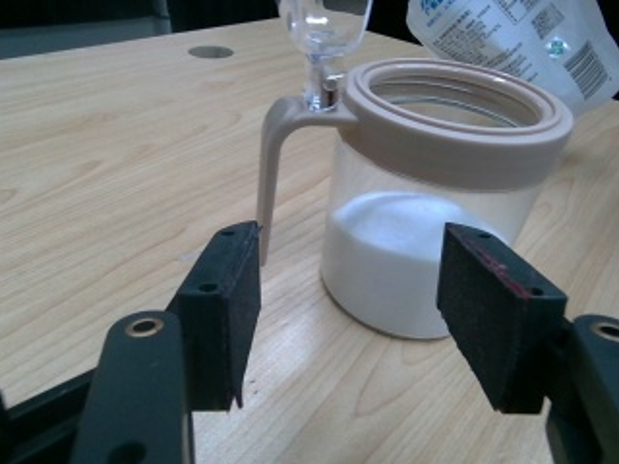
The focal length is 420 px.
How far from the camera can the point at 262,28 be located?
56.5 cm

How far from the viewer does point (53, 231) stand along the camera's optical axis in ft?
0.70

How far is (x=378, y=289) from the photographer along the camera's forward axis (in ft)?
0.54

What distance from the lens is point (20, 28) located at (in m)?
1.32

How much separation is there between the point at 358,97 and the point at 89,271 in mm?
144

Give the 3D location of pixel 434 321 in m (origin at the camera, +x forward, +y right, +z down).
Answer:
(0.169, 0.050, 0.036)

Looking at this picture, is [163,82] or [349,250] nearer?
[349,250]

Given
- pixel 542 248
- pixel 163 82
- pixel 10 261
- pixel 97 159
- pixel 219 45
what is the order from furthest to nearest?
pixel 219 45
pixel 163 82
pixel 97 159
pixel 542 248
pixel 10 261

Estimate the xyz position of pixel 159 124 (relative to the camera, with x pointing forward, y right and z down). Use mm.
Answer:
(315, -113, -81)

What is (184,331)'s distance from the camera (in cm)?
7.4

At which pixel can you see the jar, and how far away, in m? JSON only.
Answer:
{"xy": [426, 194], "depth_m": 0.134}

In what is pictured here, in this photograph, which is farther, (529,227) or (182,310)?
(529,227)

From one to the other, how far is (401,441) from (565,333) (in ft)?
0.30

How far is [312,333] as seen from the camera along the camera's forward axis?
0.574ft

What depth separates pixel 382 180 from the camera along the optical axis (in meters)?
0.14

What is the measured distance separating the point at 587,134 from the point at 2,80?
50.8 centimetres

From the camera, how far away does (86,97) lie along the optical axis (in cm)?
34.3

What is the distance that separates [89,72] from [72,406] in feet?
1.32
